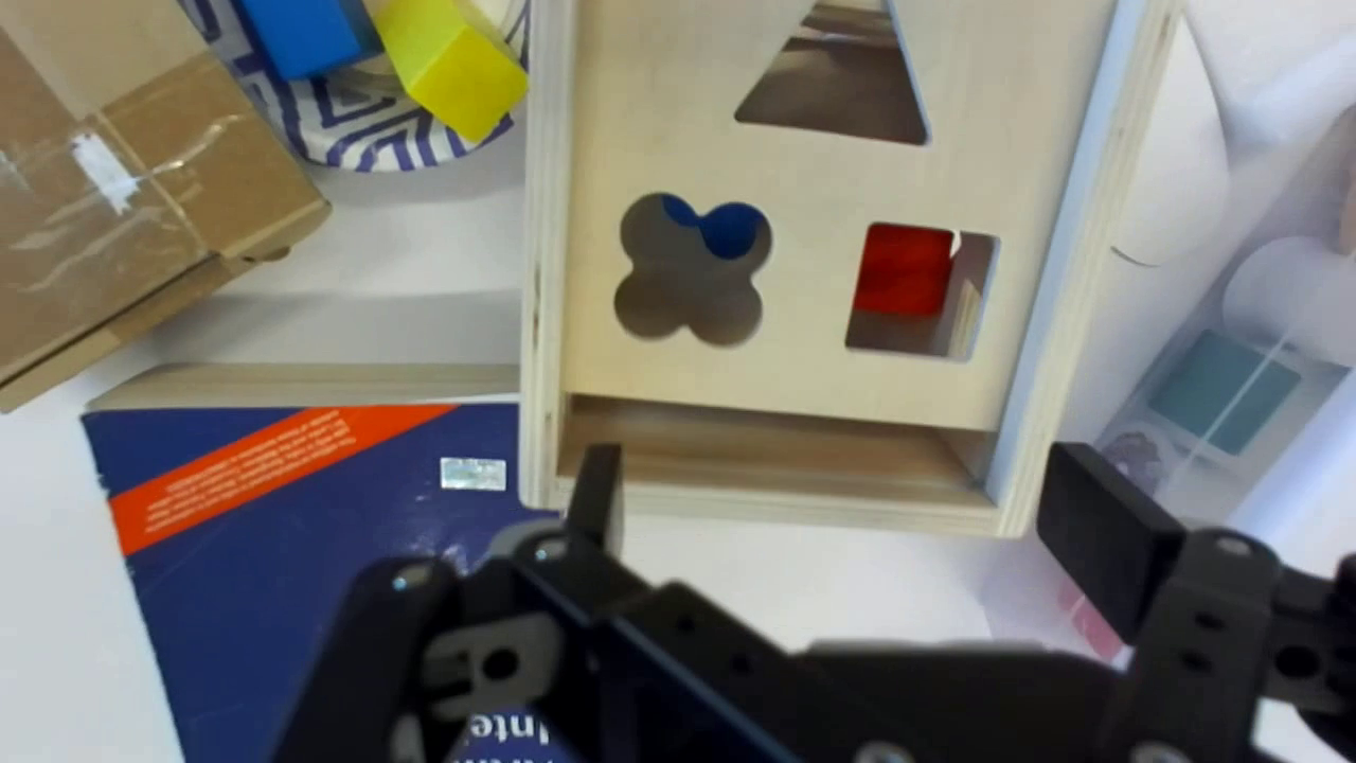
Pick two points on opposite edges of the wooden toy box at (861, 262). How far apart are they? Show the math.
Real span ≈ 13.8 cm
Edge pixels: (528, 254), (1097, 268)
Span in the image = sqrt((1097 - 528)^2 + (268 - 254)^2) = 569 px
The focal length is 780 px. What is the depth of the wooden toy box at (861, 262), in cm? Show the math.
Distance = focal length * real span / span in the image = 780 * 13.8 / 569 = 18.9 cm
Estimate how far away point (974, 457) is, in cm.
22.3
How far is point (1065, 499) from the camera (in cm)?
15.0
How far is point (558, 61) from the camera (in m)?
0.166
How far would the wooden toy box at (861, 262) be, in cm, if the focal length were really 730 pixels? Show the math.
Distance = focal length * real span / span in the image = 730 * 13.8 / 569 = 17.7 cm
